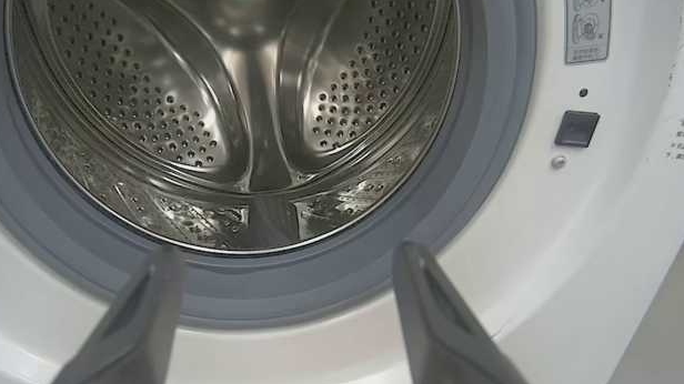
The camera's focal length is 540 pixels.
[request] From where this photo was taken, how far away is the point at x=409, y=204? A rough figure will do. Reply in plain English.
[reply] 389 mm.
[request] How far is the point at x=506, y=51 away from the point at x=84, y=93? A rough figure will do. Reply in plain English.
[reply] 541 mm
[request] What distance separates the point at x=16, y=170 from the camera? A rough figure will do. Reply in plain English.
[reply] The depth is 315 mm.
